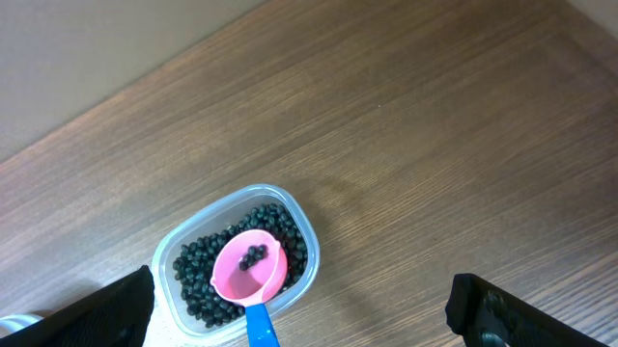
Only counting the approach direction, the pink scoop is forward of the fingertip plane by 17.1 cm.
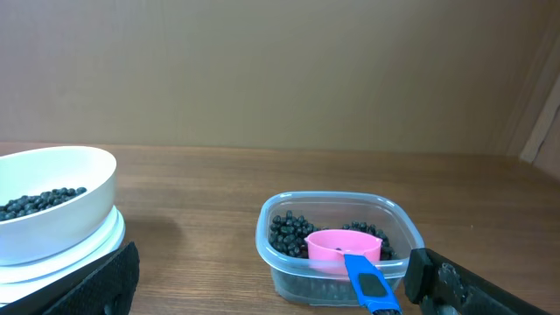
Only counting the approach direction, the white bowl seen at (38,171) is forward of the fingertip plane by 24.5 cm.
